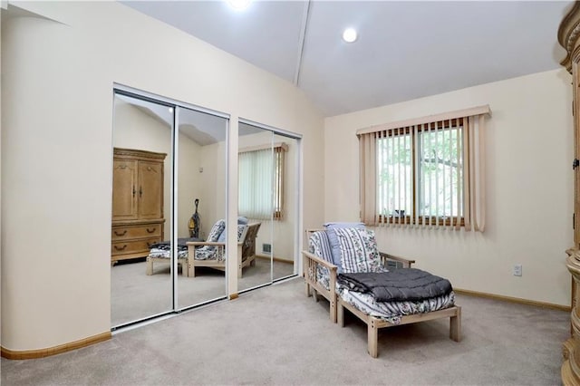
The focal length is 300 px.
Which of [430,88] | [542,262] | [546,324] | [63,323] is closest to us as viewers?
[63,323]

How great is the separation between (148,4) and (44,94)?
115 cm

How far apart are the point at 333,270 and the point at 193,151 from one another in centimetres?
182

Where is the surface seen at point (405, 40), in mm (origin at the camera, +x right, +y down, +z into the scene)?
(1217, -1608, 3150)

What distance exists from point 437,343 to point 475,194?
1.95 meters

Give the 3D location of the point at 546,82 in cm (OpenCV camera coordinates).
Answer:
(270, -116, 314)

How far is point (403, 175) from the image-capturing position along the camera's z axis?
4031 millimetres

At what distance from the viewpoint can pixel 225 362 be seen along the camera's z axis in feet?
6.66

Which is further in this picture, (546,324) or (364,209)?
(364,209)

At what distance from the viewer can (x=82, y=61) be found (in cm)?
226

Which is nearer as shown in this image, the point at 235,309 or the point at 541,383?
the point at 541,383

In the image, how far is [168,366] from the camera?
1.98 metres

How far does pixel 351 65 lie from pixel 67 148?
306 cm

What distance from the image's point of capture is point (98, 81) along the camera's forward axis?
234 cm

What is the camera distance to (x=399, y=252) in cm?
411

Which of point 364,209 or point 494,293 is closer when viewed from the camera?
point 494,293

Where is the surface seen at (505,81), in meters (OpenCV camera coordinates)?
(2.42, -1.26, 3.37)

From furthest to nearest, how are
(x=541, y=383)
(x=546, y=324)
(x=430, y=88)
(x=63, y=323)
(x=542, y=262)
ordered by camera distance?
(x=430, y=88)
(x=542, y=262)
(x=546, y=324)
(x=63, y=323)
(x=541, y=383)

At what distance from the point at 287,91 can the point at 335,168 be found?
1436mm

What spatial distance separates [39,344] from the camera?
208cm

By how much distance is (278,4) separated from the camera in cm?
287

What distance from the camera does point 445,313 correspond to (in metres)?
2.29

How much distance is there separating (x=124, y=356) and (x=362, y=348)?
1.71m
